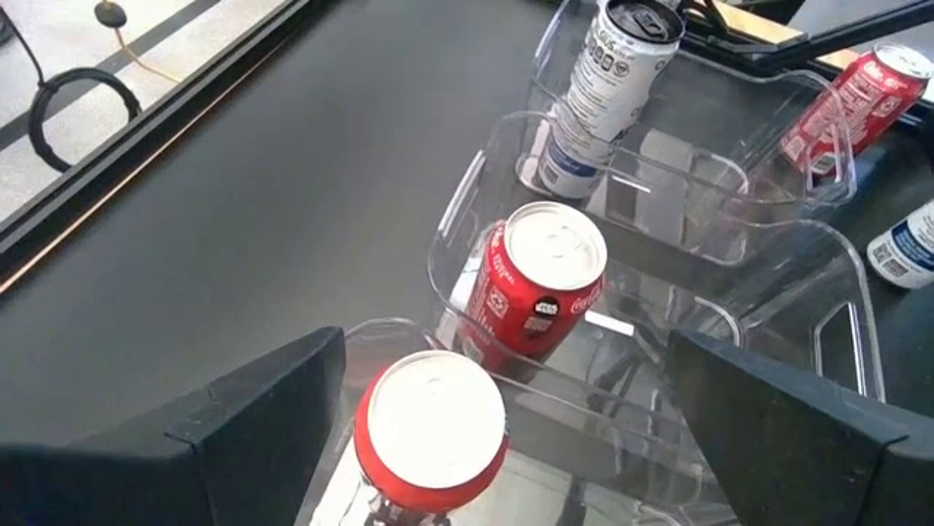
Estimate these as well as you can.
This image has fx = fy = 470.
Input: Suppose the picture is shown in a mirror. Does the silver can near column 637, row 28 then appear on the left?
Output: yes
Input: If y coordinates were measured upward from the bottom edge of the photo, which of the red coca-cola can near column 540, row 276 or the silver can near column 637, row 28 would have the larger y?
Output: the silver can
Input: Within the frame, could more equal-width items be lined up side by side to the left of the silver can near column 637, row 28 than to its right?
Output: yes
